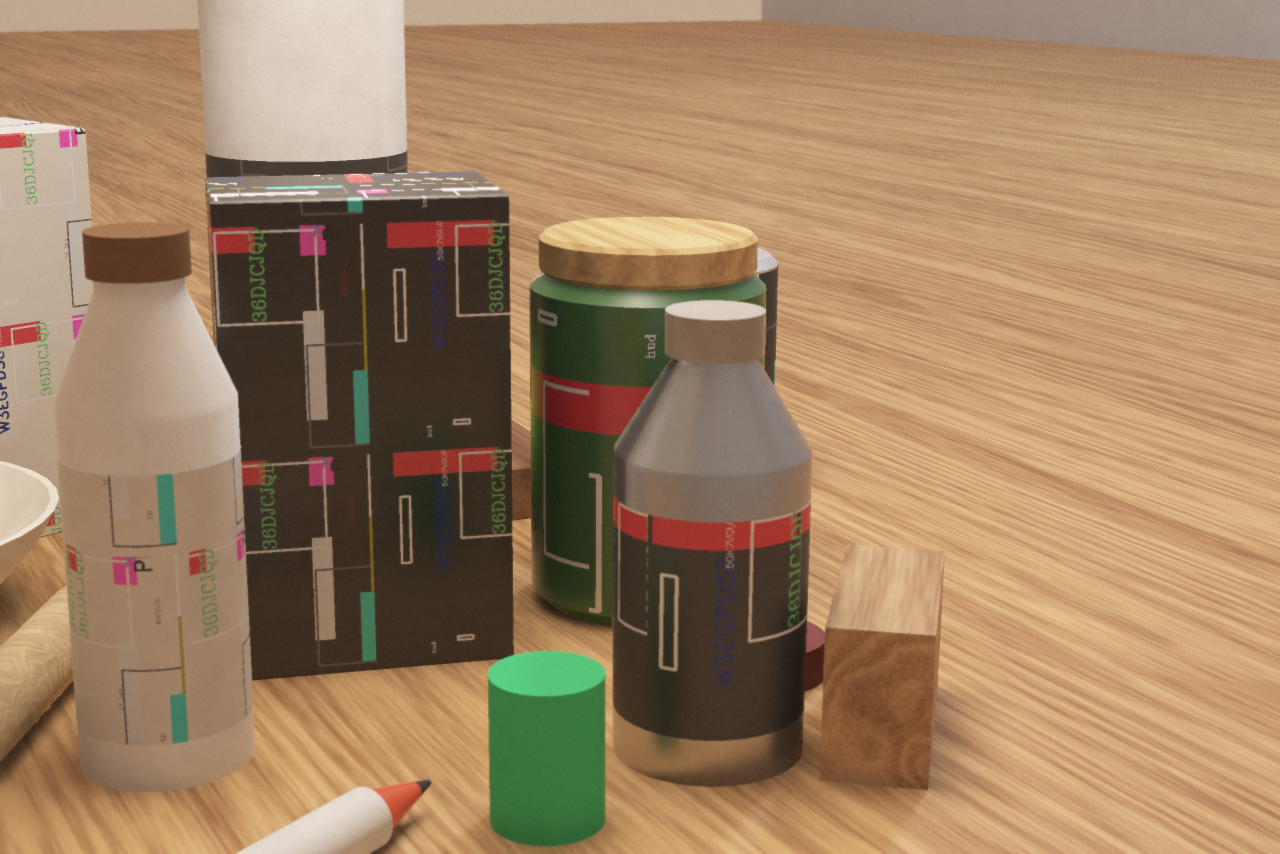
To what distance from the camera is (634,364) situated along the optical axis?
653 millimetres

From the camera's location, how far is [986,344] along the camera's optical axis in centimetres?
117.3

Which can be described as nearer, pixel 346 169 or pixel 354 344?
pixel 354 344

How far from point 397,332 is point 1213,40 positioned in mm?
3979

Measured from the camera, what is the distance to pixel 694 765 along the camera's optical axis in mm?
556

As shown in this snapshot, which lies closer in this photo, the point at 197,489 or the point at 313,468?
the point at 197,489

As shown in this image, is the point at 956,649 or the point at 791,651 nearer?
the point at 791,651

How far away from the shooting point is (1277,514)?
0.828 meters

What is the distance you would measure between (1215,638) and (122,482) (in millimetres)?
395

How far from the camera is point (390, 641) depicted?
2.106 ft

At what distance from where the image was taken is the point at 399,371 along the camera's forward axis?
61.9cm

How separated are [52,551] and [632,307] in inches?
11.14

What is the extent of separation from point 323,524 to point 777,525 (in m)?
0.169

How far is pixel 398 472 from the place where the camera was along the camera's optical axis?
2.058 ft

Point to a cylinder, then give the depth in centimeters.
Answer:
(547,747), 51.2 centimeters

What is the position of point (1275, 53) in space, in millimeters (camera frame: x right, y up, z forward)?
(1403, 825, 4088)

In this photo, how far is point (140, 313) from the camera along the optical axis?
1.726 ft

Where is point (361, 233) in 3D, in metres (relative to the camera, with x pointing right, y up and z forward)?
(-0.091, 0.063, 0.604)
